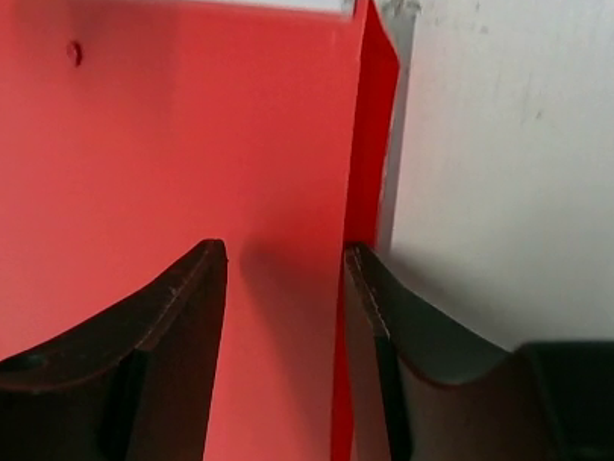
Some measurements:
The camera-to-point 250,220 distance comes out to 161mm.
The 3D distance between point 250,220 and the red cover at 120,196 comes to 63mm.
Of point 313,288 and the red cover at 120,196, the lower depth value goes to point 313,288.
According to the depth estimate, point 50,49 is 201mm from the camera.
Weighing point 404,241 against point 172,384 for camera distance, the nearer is point 172,384.
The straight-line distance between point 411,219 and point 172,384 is 73mm.
